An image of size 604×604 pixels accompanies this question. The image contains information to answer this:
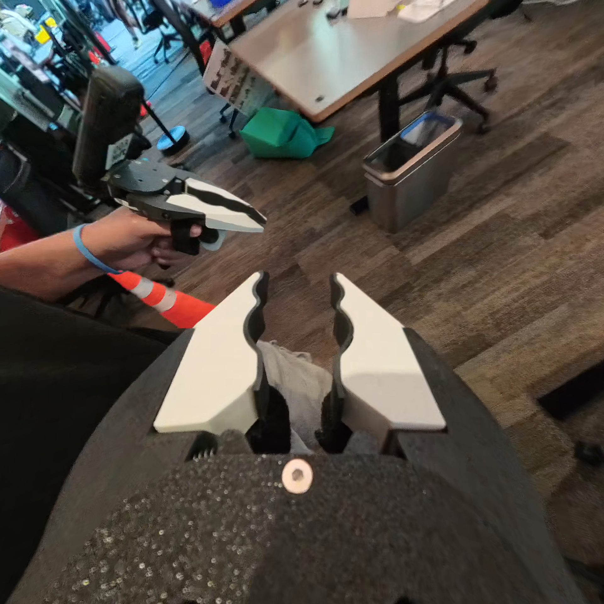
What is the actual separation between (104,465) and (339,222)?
5.463 feet

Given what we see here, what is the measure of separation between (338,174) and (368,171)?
0.64m

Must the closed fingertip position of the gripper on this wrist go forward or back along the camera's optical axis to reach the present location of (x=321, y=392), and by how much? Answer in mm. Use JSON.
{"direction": "forward", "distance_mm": 249}

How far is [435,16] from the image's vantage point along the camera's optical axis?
3.166 feet

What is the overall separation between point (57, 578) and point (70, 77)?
6431mm

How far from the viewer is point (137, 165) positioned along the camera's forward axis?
0.911 ft

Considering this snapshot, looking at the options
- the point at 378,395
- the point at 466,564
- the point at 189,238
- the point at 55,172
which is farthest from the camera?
the point at 55,172

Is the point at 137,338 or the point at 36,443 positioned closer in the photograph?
the point at 36,443

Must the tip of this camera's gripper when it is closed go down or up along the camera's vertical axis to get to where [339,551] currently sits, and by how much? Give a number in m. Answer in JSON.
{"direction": "down", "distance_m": 0.055}

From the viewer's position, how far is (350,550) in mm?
41

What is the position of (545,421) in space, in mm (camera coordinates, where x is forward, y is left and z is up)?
(915, -877, -432)

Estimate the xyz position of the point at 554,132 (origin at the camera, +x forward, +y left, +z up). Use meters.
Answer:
(1.357, -1.354, 0.909)

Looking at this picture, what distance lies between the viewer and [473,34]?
1.90 metres

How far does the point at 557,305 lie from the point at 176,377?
1.46 m

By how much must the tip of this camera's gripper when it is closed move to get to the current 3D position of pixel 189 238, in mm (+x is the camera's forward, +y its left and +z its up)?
(133, 125, 56)

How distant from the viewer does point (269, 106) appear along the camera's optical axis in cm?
243.9

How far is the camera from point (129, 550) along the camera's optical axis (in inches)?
1.61

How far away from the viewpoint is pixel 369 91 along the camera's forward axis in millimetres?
1033

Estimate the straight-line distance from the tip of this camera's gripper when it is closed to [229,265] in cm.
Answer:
172.0

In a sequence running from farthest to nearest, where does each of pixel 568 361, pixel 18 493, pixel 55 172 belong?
1. pixel 55 172
2. pixel 568 361
3. pixel 18 493

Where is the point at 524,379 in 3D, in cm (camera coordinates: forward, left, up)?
(98.3, -86.2, -30.1)

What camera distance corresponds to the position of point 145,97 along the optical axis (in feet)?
12.52

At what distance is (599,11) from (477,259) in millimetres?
1930

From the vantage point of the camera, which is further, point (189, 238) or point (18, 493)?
point (189, 238)

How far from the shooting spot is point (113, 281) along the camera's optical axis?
1.78 m

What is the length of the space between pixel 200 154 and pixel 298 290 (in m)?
2.02

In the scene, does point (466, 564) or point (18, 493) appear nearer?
point (466, 564)
